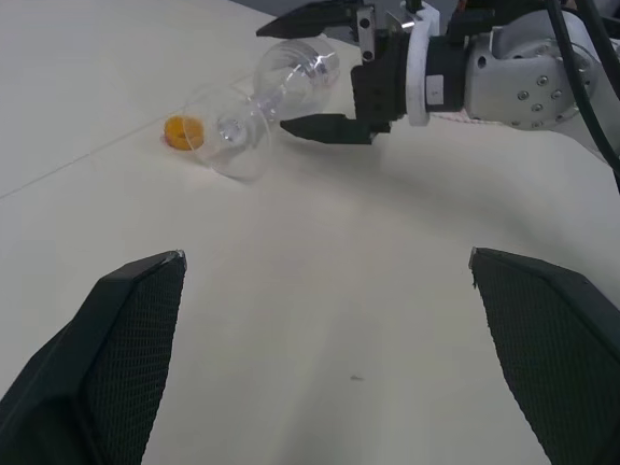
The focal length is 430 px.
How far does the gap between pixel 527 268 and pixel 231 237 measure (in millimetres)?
207

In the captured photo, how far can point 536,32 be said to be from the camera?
0.786 feet

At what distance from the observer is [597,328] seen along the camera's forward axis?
65 millimetres

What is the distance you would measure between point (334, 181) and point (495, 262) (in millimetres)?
251

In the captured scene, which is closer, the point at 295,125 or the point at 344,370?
the point at 344,370

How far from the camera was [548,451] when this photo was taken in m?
0.075

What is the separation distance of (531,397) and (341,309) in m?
0.167

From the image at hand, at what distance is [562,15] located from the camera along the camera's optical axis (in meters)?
0.221

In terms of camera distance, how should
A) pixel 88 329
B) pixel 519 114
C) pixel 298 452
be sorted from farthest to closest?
pixel 519 114
pixel 298 452
pixel 88 329

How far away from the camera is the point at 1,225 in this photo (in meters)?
0.233

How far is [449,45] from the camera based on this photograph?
261mm

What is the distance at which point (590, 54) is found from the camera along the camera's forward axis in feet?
0.749

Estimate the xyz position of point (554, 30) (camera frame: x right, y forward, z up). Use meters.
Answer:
(0.129, 0.225, 0.107)

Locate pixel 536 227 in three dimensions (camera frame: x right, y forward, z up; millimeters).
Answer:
(186, 354, 4)

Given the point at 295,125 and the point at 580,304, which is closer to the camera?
the point at 580,304

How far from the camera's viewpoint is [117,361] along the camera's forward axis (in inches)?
2.57

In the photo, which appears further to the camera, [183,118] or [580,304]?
[183,118]

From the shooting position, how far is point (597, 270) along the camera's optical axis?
1.076 feet

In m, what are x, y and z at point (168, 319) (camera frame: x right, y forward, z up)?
(-0.030, 0.088, -0.018)

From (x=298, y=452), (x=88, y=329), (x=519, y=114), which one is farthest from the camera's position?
(x=519, y=114)

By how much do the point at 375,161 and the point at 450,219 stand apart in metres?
0.082

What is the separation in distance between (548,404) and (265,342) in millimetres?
158

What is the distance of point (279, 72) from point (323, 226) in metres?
0.125
